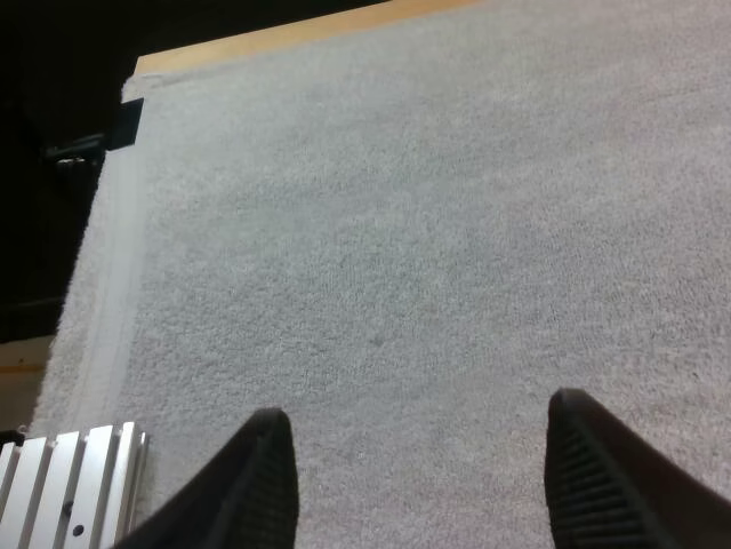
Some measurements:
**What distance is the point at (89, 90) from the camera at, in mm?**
729 mm

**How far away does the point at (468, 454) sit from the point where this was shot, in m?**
0.332 m

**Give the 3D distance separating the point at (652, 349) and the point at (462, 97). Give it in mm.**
267 mm

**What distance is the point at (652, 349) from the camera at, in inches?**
13.8 in

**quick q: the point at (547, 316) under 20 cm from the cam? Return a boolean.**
false

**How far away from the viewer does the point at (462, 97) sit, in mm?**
537 mm

